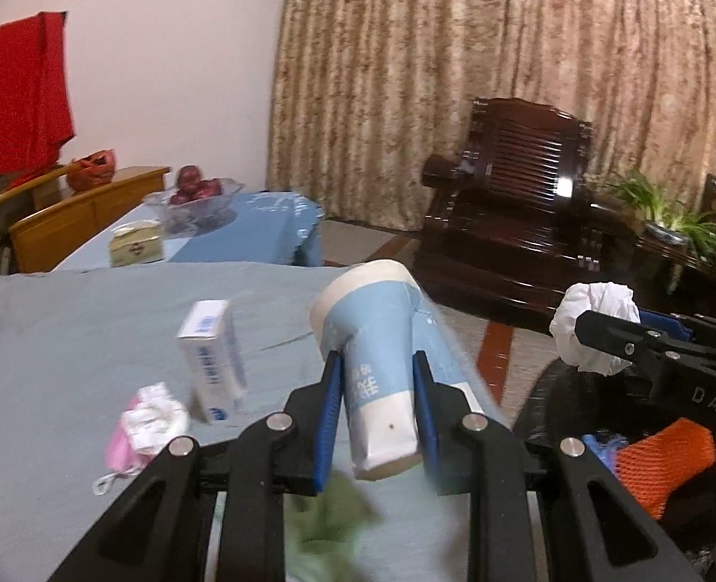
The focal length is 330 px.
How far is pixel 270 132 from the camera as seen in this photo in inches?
93.02

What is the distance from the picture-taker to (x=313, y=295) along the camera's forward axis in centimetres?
47.7

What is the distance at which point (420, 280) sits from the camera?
4.658ft

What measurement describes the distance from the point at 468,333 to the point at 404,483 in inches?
42.73

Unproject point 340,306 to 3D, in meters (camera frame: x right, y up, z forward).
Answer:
(-0.006, -0.006, 0.119)

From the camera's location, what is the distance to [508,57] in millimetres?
1392

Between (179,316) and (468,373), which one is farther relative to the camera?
(179,316)

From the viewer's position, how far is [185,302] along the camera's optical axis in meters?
0.445

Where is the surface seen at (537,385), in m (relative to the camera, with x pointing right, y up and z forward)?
(0.185, -0.100, 0.293)

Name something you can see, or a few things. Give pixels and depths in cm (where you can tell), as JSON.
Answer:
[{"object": "fruit bowl", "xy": [193, 198], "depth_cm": 70.3}, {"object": "white box", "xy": [212, 359], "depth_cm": 23.4}, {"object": "tissue wad", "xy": [143, 426], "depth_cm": 20.9}, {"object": "table", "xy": [67, 327]}, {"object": "tissue box", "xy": [136, 247], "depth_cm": 53.0}]

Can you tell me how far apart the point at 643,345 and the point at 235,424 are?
1.011 ft

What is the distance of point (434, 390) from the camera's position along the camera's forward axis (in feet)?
0.289

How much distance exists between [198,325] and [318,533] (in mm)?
179

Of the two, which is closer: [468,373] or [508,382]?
[468,373]

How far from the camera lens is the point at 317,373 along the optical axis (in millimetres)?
341

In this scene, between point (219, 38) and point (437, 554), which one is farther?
point (219, 38)

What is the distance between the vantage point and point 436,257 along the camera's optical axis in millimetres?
1342

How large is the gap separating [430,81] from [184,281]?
1.971 metres
